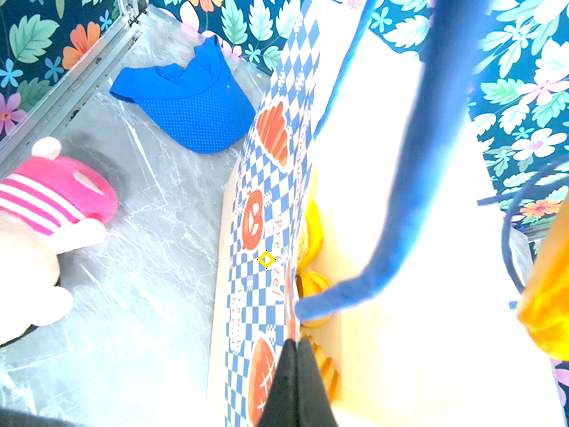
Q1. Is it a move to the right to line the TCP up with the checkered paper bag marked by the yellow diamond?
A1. No

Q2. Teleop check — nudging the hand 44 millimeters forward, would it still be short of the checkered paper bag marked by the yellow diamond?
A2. Yes

